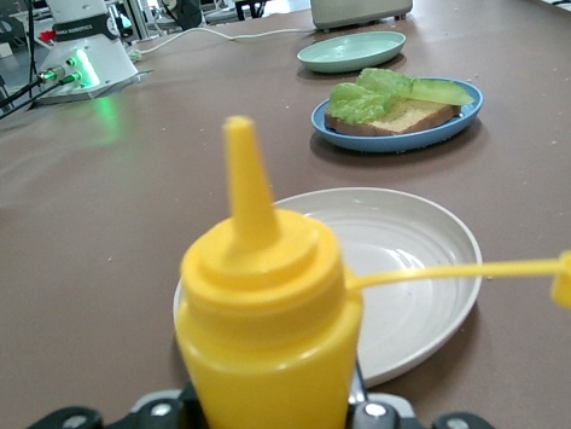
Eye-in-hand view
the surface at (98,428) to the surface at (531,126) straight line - 0.49m.
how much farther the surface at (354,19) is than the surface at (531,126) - 0.66m.
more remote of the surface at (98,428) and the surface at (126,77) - The surface at (126,77).
